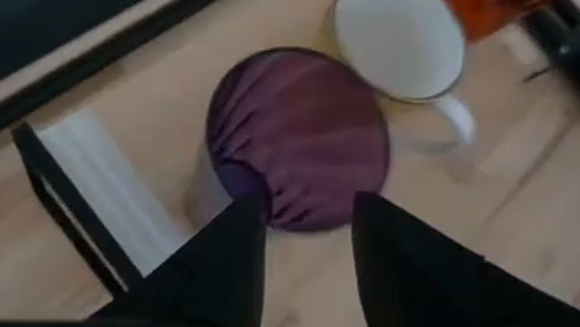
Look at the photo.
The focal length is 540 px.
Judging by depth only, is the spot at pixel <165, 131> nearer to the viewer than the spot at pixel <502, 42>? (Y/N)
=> Y.
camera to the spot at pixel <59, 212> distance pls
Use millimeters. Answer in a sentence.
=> It's roughly 492 mm from the lens.
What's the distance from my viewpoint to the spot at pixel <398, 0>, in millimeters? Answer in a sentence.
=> I'd say 345 mm.
